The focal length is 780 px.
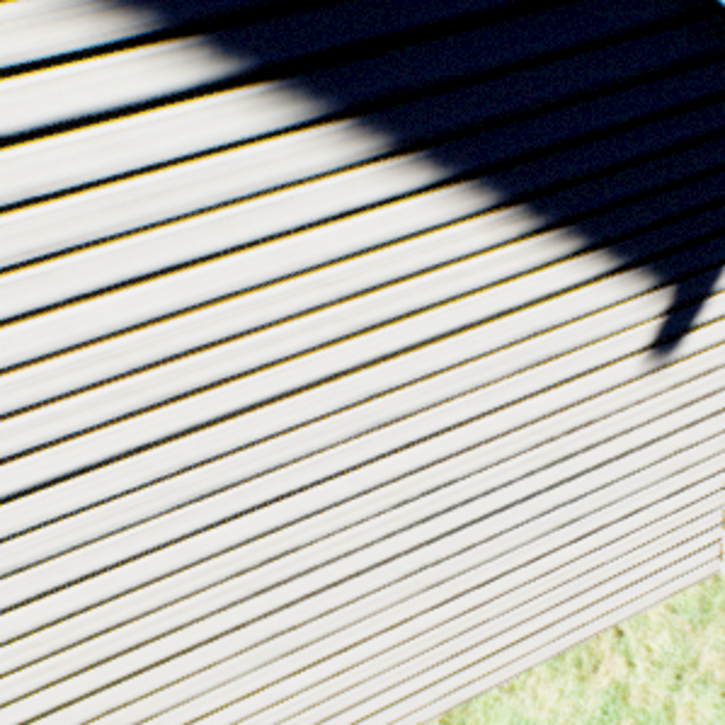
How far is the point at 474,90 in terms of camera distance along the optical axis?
3255mm

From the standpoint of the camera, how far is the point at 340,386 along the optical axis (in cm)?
361

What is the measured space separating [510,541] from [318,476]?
52.0 inches

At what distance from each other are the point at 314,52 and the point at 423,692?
362 cm

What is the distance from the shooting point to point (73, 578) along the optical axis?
3597mm

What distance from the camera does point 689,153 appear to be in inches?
145

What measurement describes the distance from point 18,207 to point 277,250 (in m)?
0.86

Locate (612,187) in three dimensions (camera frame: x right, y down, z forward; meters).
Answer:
(1.17, -0.79, 3.62)

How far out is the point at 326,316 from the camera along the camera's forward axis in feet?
11.3

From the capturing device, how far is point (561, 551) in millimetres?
4570

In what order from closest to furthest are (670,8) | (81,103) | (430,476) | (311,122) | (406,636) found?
1. (81,103)
2. (311,122)
3. (670,8)
4. (430,476)
5. (406,636)

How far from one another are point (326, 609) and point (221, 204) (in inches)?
85.1

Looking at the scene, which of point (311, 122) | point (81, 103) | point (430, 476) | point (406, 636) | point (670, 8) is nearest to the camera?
point (81, 103)

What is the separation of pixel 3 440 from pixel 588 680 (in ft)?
12.1

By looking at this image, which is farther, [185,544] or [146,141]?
[185,544]

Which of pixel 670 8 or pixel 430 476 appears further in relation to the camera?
pixel 430 476

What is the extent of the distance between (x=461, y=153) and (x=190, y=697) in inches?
119

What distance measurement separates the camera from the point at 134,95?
9.62 ft

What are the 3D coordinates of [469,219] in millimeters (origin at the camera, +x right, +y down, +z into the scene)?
(485, -591, 3469)

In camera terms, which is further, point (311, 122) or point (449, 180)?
point (449, 180)

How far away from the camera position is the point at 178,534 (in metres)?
3.67

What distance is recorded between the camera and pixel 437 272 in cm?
353

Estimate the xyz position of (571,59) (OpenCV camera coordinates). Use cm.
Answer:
(88, -121, 332)
